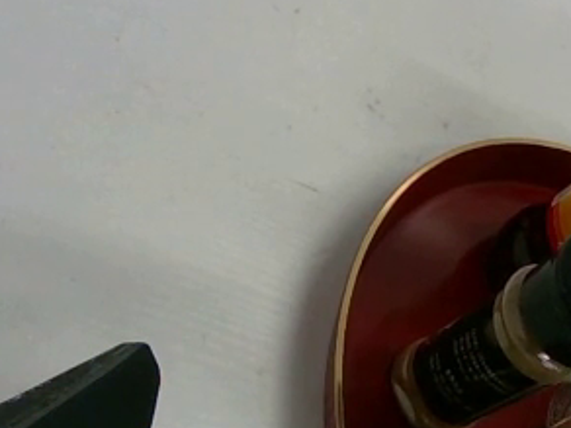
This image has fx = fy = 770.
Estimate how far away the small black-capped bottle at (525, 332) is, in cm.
25.0
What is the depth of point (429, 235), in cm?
34.6
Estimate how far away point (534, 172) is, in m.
0.393
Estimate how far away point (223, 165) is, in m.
0.307
